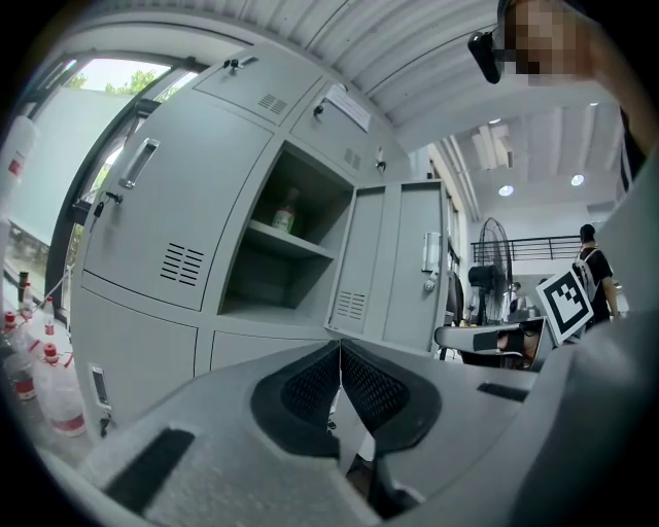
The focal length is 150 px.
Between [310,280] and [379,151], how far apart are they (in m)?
0.587

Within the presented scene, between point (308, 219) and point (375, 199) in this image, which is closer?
point (375, 199)

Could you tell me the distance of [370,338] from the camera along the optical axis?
0.313m

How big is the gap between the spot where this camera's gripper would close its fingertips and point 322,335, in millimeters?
289

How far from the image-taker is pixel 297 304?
0.567 m

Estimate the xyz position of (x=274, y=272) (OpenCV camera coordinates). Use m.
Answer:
(-0.267, 0.041, 0.679)

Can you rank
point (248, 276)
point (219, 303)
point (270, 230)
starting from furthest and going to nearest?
point (248, 276) → point (270, 230) → point (219, 303)

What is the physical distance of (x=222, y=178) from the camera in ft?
0.793

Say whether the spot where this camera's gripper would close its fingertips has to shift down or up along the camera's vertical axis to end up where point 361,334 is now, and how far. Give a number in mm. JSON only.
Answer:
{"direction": "down", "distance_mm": 107}

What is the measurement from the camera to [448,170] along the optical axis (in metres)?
3.518

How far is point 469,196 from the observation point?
4.035 metres

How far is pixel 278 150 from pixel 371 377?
1.414ft

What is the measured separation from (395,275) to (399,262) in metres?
0.030

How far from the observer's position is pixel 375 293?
1.107ft

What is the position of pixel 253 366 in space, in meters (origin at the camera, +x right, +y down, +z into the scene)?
(-0.042, 0.055, 0.068)

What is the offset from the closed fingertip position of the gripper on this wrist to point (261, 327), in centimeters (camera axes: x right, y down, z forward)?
(-15.3, 7.7, 17.3)

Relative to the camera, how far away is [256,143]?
276 mm

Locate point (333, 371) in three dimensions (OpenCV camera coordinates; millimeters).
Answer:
(0, 73, 93)

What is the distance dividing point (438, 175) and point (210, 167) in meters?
5.111

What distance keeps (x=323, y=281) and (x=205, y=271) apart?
0.316 m

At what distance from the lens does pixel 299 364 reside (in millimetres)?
72

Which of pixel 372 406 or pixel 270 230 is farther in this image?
pixel 270 230

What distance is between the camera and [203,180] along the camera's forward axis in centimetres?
22.0

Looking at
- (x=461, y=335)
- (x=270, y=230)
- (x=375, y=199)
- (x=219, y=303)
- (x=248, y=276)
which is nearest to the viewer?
(x=461, y=335)

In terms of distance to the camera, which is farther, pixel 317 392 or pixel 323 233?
pixel 323 233

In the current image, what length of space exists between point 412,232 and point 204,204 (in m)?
0.438

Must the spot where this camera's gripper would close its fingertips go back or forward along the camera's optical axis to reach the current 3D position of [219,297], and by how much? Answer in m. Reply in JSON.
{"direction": "forward", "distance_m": 0.131}
